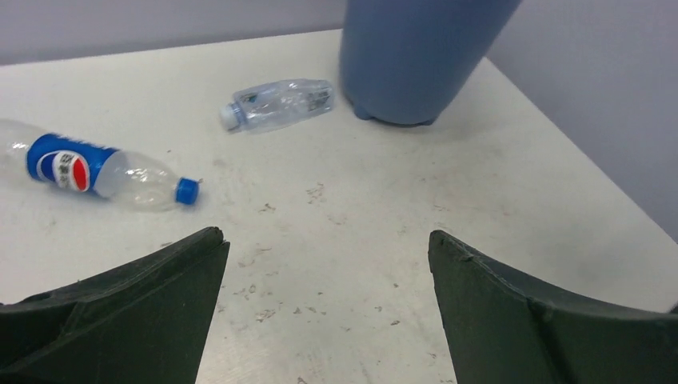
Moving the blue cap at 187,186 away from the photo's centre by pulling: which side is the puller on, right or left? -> left
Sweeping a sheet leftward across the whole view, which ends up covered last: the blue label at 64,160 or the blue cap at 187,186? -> the blue label
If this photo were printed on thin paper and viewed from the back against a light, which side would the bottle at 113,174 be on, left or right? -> right
